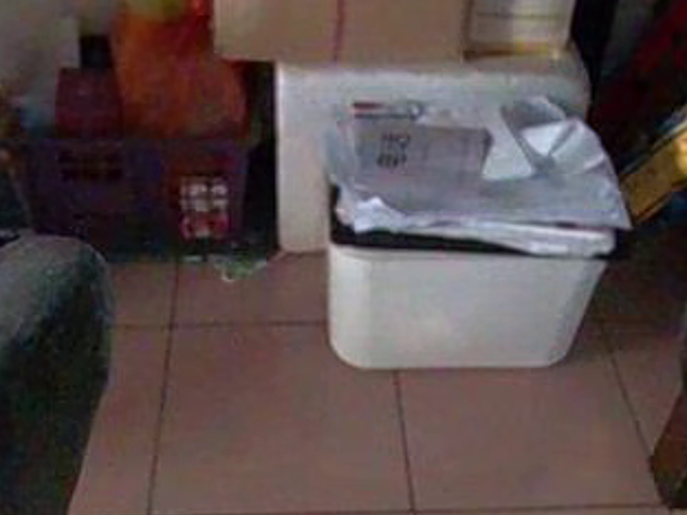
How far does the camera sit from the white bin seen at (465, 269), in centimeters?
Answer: 94.0 centimeters
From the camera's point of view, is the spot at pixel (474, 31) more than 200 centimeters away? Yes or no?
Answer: no
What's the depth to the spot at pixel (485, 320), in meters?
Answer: 1.005 meters
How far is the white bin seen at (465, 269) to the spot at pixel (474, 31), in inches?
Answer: 12.6 inches
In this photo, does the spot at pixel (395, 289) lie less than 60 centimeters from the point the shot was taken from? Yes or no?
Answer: no
